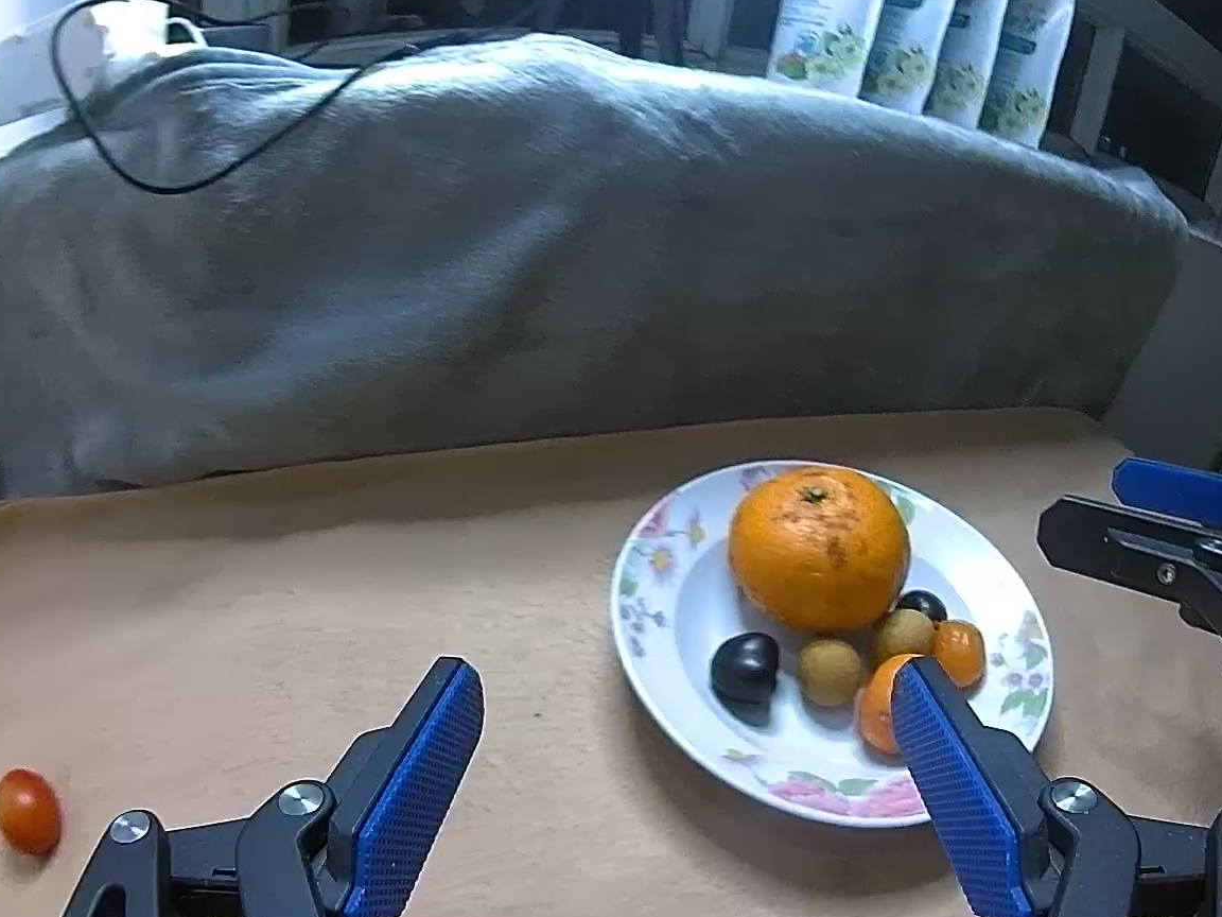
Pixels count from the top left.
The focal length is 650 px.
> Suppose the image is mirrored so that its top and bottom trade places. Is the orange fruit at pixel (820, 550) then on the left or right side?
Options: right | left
right
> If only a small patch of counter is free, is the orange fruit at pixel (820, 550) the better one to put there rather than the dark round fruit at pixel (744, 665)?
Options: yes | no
no
